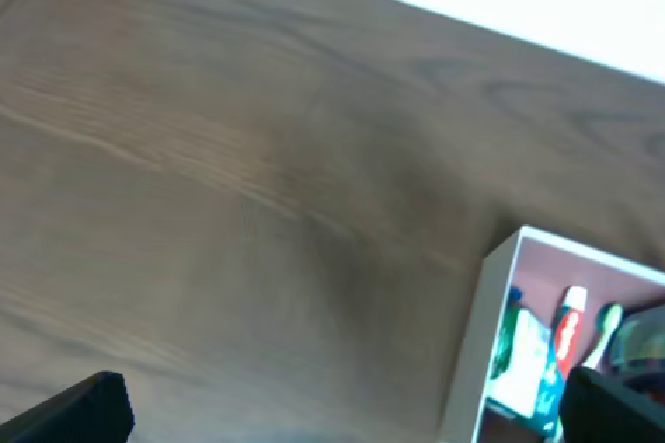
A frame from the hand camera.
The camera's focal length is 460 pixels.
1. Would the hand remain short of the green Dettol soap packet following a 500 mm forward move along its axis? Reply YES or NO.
NO
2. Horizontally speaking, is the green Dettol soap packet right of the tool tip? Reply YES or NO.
YES
